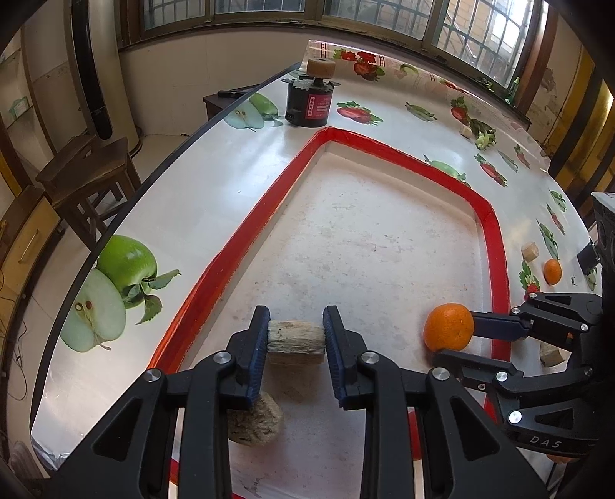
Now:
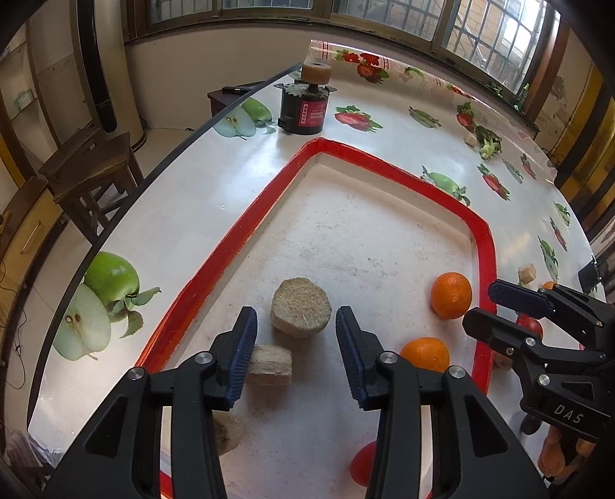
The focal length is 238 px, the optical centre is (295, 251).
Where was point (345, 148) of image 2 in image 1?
[353, 136]
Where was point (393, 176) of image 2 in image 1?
[399, 162]
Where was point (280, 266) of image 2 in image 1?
[302, 243]
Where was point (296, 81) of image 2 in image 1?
[301, 77]
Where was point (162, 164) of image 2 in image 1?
[175, 153]
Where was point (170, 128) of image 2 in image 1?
[165, 134]
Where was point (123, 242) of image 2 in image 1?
[138, 226]
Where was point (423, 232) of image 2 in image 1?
[431, 213]
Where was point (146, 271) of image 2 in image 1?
[164, 254]
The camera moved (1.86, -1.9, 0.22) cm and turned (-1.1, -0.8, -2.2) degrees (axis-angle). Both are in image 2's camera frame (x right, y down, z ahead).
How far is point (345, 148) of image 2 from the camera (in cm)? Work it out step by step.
In image 1: (353, 136)
Lens distortion: too large to triangulate
Depth by eye ≈ 21.1 cm
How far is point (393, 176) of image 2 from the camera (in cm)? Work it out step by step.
In image 1: (399, 162)
Lens distortion: too large to triangulate
Depth by eye ≈ 21.0 cm
